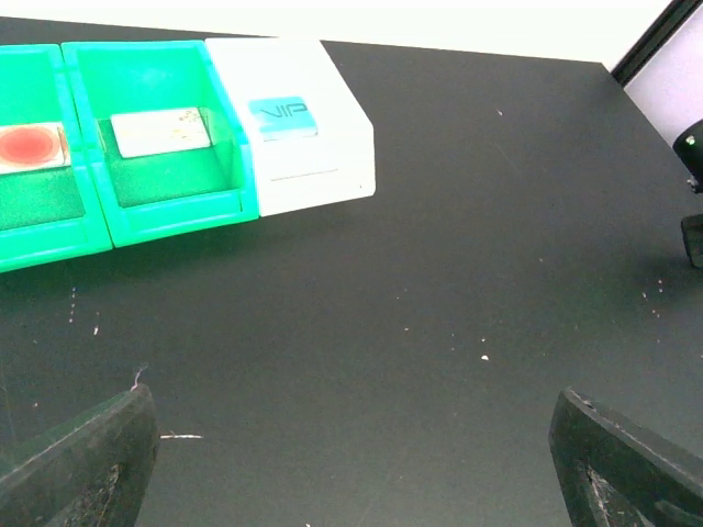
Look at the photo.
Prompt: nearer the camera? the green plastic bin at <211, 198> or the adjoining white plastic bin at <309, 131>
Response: the green plastic bin

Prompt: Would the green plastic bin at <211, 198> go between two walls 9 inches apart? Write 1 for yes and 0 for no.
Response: 1

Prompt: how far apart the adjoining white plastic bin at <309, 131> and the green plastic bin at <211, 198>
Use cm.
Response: 17.1 centimetres

